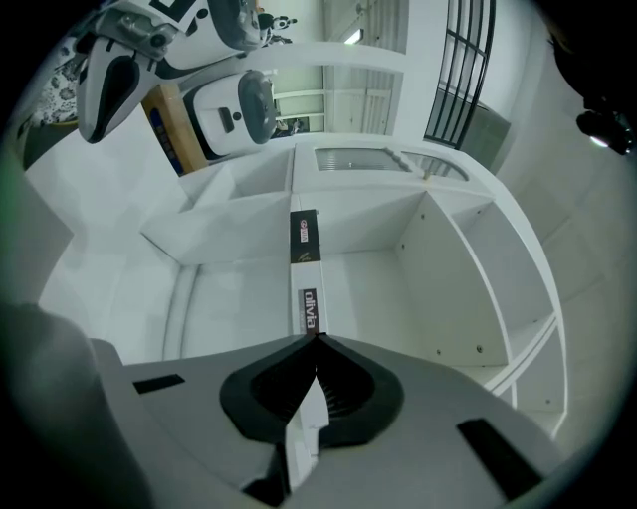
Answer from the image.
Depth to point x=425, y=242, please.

Maybe 331 mm.

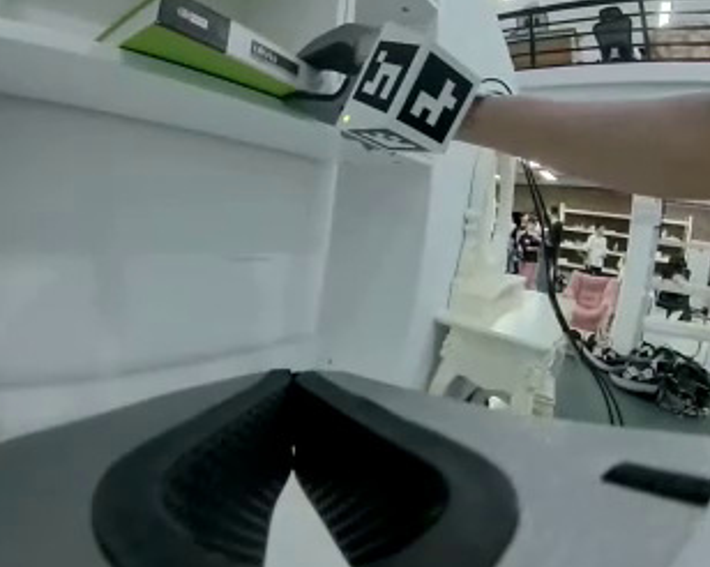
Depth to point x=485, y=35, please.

Maybe 1388 mm.

